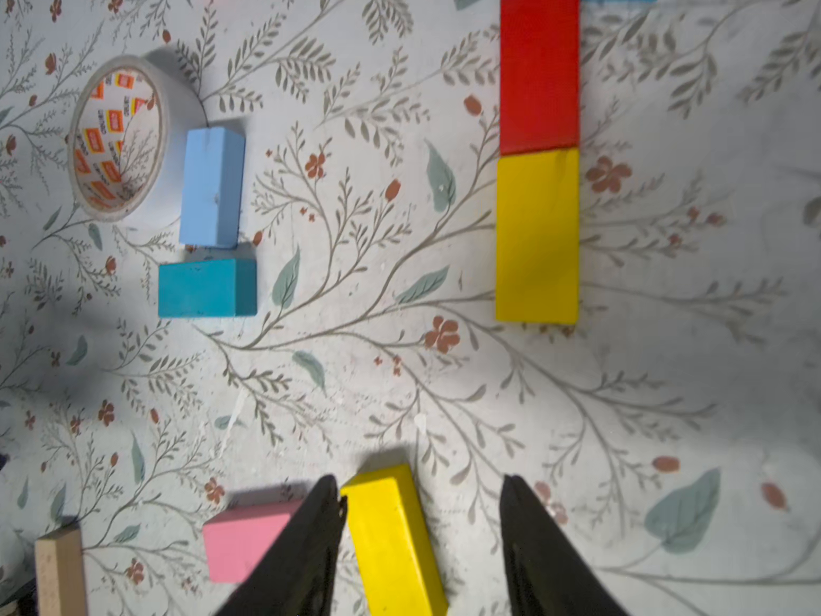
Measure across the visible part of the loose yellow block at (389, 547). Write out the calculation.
Real size ≈ 3.3 cm
Edges: (356, 556), (429, 538)
Apparent size = sqrt((429 - 356)^2 + (556 - 538)^2) = 75 px
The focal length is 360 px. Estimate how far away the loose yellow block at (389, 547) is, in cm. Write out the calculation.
Distance from the camera = focal length * real size / apparent size = 360 * 3.3 / 75 = 15.8 cm
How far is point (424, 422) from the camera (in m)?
0.164
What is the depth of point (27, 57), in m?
0.291
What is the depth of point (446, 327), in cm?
16.2
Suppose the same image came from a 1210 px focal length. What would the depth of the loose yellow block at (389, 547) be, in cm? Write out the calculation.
Distance from the camera = focal length * real size / apparent size = 1210 * 3.3 / 75 = 53.2 cm
